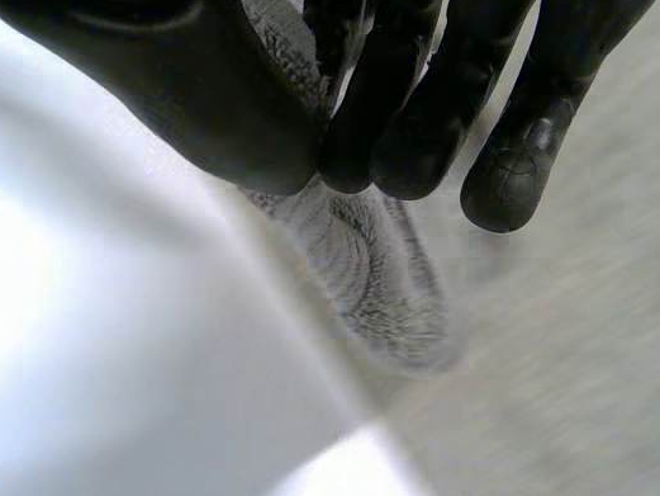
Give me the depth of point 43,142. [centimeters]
58.1
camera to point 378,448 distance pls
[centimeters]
65.5
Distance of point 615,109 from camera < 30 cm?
no
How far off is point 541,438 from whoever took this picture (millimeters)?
598
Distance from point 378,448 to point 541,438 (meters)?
0.203
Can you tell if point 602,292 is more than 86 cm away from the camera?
no
